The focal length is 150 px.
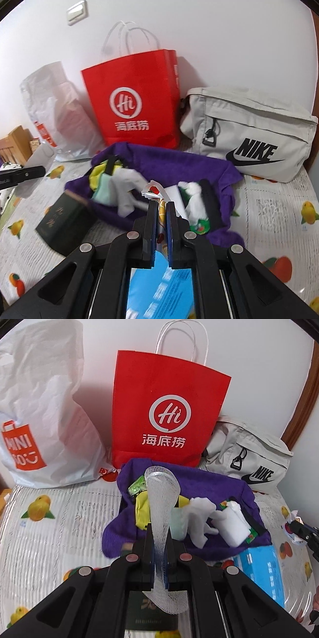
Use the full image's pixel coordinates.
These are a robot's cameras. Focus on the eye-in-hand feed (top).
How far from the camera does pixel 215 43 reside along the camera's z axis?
30.3 centimetres

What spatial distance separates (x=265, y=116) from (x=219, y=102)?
0.349 feet

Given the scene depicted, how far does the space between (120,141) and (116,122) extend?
0.211ft

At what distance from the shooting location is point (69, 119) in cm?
37.5

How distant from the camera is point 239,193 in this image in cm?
29.1

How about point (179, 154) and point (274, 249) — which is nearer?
point (274, 249)

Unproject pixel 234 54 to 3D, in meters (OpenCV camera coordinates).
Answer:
(0.207, -0.296, 0.306)

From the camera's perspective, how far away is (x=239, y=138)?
0.282 m

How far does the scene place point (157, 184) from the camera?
14.5 centimetres

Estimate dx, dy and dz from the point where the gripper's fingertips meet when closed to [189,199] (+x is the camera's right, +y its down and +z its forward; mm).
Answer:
(54, 33, 149)

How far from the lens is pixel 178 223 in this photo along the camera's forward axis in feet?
0.287

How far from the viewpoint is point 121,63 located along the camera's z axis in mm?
291

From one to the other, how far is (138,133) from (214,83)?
10.46 inches

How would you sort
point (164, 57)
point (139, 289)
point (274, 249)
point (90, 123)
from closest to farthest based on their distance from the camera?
point (139, 289) < point (274, 249) < point (164, 57) < point (90, 123)

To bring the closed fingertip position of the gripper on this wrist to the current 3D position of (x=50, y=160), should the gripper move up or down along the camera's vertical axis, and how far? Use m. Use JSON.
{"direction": "up", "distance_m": 0.044}

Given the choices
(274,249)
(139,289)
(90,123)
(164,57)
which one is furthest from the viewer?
(90,123)

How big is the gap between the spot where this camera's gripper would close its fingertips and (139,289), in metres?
0.120

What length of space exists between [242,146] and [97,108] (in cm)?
38.1

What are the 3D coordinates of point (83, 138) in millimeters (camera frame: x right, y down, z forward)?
(-233, -67, 423)

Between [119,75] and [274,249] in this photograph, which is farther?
[119,75]

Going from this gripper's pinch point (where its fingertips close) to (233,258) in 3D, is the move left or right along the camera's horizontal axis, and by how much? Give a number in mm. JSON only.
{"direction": "right", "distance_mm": 31}

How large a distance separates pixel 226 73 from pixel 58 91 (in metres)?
0.469

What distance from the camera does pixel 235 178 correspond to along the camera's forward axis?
28.3 cm

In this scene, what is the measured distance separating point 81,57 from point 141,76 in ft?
0.997

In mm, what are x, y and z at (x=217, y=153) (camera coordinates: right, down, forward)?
(133, -16, 330)

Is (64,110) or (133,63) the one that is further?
(64,110)

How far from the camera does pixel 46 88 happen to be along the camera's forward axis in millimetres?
291
